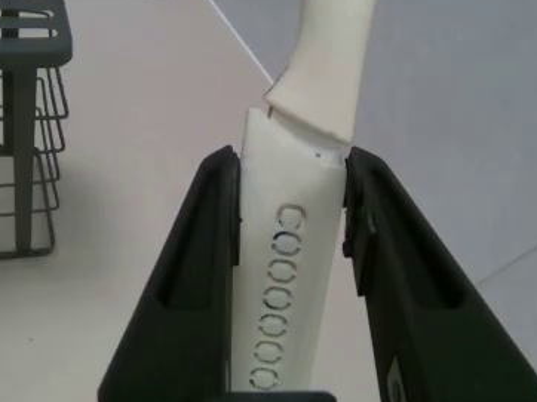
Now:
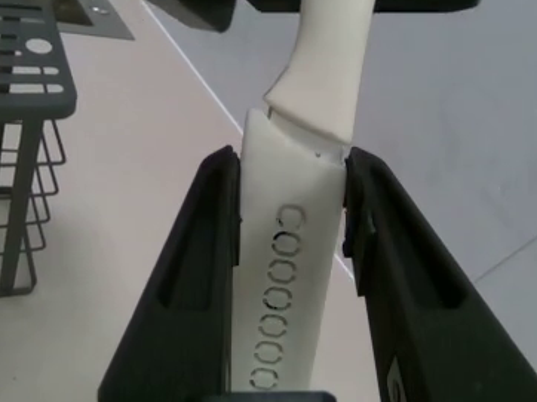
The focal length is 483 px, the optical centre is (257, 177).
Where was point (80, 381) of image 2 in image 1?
[98, 345]
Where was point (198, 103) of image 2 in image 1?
[229, 57]
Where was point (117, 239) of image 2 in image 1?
[140, 199]
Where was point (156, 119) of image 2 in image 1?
[184, 74]
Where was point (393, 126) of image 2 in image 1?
[440, 79]
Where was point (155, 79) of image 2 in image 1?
[183, 32]
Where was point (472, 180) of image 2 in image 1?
[529, 137]
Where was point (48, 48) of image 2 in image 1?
out of view
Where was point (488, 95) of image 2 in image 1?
out of view
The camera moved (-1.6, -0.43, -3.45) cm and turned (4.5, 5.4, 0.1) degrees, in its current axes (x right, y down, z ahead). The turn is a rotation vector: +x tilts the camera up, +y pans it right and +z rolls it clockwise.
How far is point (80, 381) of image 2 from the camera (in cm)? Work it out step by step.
Same point in image 1: (98, 345)
Lens distortion: small
With the camera's turn undone = (98, 345) rotated by (-4.5, -5.4, -0.1) degrees = (40, 396)
Parallax in x = 40 - 80 = -40 px
Pixels from centre = 40 - 257 = -217 px
Depth = (focal length * move right - pixels from centre * move ahead) / parallax = (483 * (-1.6) - (-217) * (-3.45)) / (-40) = (-772.8 - 748.65) / (-40) = -1521.45 / (-40) = 38.0 cm
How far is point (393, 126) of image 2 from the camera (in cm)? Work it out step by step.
Same point in image 1: (440, 79)
Lens distortion: small
With the camera's turn undone = (440, 79) rotated by (-4.5, -5.4, -0.1) degrees = (388, 120)
Parallax in y = 120 - 126 = -6 px, too small to triangulate
Depth ≈ 59.6 cm
